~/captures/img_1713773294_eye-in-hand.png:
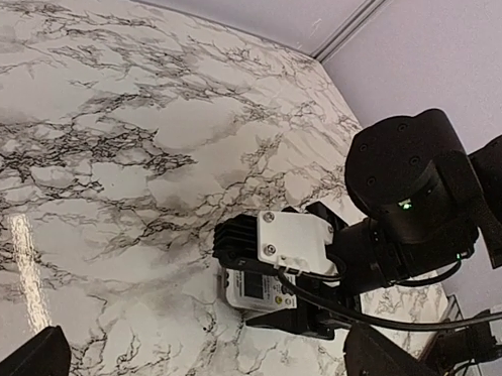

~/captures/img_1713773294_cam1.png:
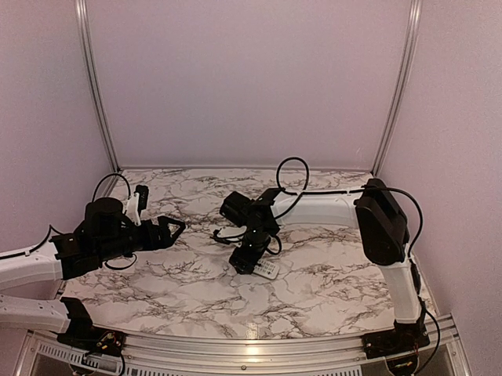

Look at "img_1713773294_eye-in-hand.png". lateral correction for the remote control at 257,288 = right
